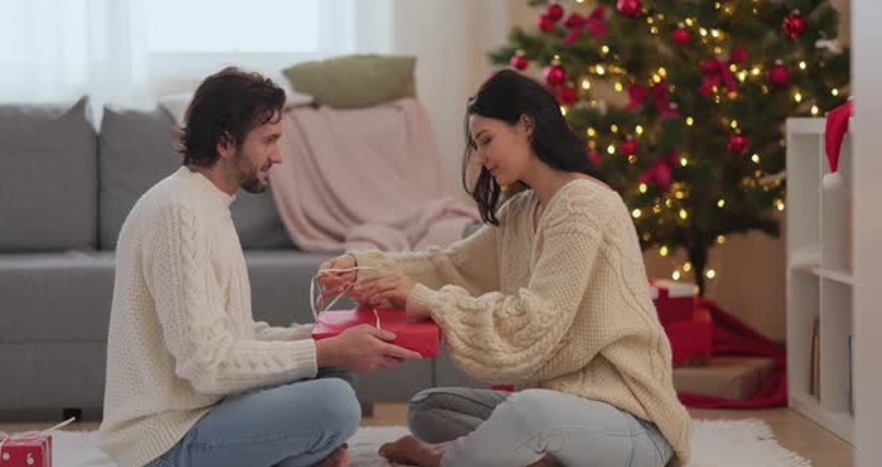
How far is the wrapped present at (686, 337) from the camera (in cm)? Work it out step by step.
Endpoints: (697, 308), (697, 363)
Actual size: about 15.0 cm
Size in the image = 363 - 308 = 55 px
Focal length: about 1480 px
Depth = focal length * actual size / size in the image = 1480 * 15.0 / 55 = 403.6 cm
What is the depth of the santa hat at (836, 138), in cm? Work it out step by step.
Endpoints: (847, 99), (831, 189)
Actual size: about 20.9 cm
Size in the image = sqrt((847 - 831)^2 + (189 - 99)^2) = 91 px
Depth = focal length * actual size / size in the image = 1480 * 20.9 / 91 = 339.9 cm
